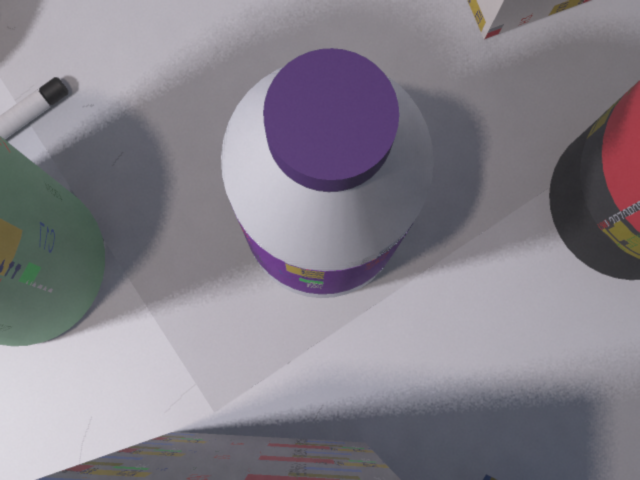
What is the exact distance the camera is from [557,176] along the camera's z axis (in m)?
0.333

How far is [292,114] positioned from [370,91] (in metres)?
0.018

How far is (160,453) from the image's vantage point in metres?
0.233

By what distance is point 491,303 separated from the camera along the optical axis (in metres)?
0.336

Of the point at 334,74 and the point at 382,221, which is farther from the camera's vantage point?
the point at 382,221

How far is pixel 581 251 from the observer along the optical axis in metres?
0.330

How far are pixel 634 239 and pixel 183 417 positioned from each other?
0.164 metres

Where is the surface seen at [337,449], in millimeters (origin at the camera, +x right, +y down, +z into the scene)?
(5, 64, 284)

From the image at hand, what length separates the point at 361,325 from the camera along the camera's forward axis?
1.098 feet

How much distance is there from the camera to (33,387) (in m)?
0.330

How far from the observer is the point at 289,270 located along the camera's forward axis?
0.884 feet

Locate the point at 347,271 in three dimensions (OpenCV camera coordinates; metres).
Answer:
(0.008, 0.009, 0.261)

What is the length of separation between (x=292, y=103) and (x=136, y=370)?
0.160 meters

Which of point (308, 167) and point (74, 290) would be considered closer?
point (308, 167)

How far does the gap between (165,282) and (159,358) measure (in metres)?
0.027

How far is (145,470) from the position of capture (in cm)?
19.0

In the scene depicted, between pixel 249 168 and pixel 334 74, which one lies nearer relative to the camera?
pixel 334 74
